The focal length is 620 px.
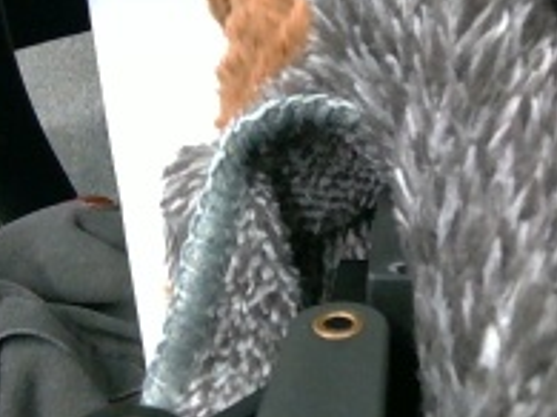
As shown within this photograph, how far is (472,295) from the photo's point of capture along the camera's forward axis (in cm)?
6.7

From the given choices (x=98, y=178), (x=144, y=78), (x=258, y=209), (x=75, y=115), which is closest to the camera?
(x=258, y=209)

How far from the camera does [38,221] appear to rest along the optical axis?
418mm

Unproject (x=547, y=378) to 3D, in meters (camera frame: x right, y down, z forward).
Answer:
(0.028, 0.018, 0.061)

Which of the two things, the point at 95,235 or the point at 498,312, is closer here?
the point at 498,312

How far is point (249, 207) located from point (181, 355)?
24 millimetres

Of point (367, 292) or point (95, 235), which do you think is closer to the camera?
point (367, 292)

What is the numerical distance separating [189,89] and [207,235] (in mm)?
238

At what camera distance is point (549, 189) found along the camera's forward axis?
67mm

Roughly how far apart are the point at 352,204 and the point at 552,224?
1.62 inches

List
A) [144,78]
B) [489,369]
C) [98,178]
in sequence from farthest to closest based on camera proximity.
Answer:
[98,178] > [144,78] > [489,369]

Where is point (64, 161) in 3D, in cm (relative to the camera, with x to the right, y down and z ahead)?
(-44.7, -10.4, 145.3)

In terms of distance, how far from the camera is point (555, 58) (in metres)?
0.070

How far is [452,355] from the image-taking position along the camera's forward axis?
6.7 centimetres

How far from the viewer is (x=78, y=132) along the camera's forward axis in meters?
1.502

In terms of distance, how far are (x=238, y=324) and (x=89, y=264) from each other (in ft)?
1.003

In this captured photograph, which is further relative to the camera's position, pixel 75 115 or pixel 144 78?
pixel 75 115

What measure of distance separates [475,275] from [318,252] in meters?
0.044

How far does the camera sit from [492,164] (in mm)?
69

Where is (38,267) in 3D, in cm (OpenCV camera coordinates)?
(-13.3, 3.3, 39.3)

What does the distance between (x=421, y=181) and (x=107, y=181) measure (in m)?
1.344

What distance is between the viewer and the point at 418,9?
77mm

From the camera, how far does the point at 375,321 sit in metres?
0.074
